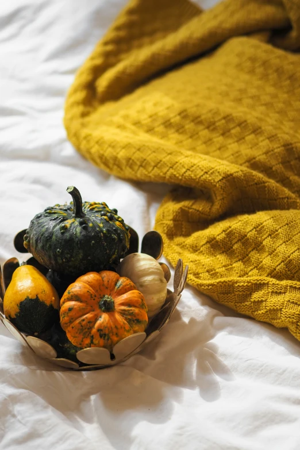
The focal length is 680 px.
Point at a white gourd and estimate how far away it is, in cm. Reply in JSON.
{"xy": [146, 279], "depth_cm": 77.9}
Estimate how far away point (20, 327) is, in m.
0.741
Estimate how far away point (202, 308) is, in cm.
85.5
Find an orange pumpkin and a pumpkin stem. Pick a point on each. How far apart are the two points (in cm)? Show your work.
Orange pumpkin: pixel (102, 310), depth ≈ 72.6 cm
Pumpkin stem: pixel (76, 201), depth ≈ 78.3 cm
Gap across the image ≈ 12.3 cm
Depth gap = 78.3 − 72.6 = 5.7 cm
Distance = √(gap across the image² + depth gap²) = √(12.3² + 5.7²) = 13.6 cm
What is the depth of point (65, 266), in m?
0.766
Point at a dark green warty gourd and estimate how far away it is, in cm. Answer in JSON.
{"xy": [78, 237], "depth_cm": 76.1}
